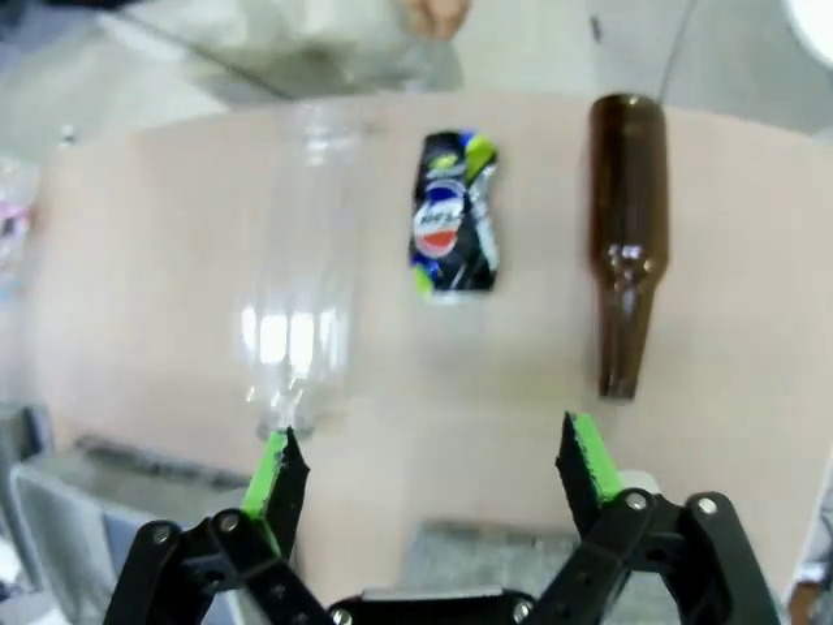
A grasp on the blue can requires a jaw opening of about 5 cm.
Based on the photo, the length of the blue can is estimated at 11 cm.
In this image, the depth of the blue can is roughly 28 cm.
